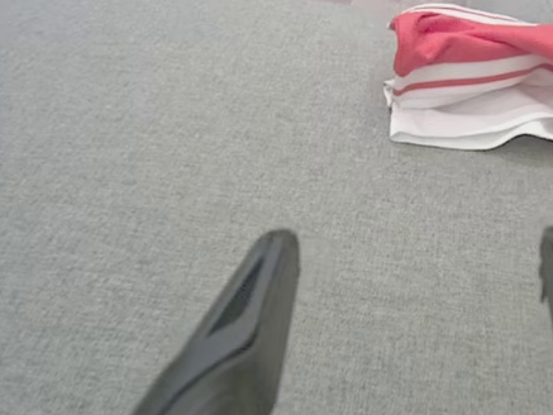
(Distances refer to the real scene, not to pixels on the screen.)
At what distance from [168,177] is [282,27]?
0.578 feet

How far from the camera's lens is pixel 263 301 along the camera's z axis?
0.090m

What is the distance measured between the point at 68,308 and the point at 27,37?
219 mm

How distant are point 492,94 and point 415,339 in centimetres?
15.1

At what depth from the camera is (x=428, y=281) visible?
229 millimetres

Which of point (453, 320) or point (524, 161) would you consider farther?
point (524, 161)

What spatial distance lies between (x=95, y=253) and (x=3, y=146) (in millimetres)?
84

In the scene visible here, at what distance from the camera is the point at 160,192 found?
0.266 metres

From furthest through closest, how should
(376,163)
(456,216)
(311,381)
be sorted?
(376,163)
(456,216)
(311,381)

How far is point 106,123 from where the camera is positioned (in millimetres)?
307

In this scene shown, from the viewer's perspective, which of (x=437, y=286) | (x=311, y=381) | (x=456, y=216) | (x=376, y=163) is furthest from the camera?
(x=376, y=163)

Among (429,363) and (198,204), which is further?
(198,204)

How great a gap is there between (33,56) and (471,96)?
0.236 metres

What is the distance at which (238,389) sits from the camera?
0.081m

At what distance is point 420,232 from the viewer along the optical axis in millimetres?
247

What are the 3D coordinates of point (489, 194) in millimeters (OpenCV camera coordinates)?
(95, -6, 266)

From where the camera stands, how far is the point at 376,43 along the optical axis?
0.396 metres

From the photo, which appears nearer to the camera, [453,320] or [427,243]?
[453,320]

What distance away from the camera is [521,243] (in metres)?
0.242

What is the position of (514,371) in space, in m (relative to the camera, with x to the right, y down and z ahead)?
(0.080, 0.056, 0.199)

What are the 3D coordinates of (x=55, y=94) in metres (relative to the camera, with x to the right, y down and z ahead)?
(-0.105, -0.055, 0.328)

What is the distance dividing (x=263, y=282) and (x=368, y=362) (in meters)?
0.122

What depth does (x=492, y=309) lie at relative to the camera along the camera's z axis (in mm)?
218
